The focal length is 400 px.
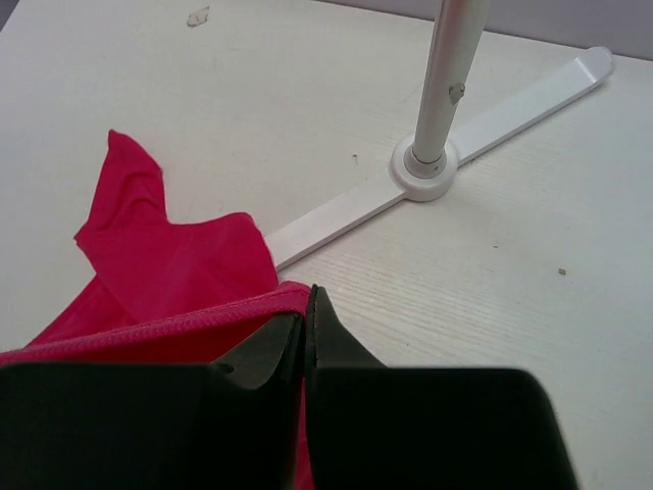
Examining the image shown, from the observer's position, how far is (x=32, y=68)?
485mm

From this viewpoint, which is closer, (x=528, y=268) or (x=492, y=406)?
(x=492, y=406)

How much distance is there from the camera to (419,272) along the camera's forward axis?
1.140ft

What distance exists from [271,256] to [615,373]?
288 mm

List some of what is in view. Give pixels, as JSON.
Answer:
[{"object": "stitched hem", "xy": [185, 327]}]

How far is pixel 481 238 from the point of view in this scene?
34.6 cm

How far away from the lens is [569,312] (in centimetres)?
32.0

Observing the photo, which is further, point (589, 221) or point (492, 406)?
point (589, 221)

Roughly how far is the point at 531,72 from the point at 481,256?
0.19m

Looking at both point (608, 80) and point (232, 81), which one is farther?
point (232, 81)

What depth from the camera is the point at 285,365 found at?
0.259 feet

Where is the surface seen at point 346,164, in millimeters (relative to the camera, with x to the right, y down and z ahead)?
(19, -83, 384)

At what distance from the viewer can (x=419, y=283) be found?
1.132 feet

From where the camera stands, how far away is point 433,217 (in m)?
0.36

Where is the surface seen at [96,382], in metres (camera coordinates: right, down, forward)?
(-0.019, 0.011, 0.033)

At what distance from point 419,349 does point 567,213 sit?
17.2 centimetres

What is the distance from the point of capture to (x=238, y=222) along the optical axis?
14.24 inches

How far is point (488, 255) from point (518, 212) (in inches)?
1.87
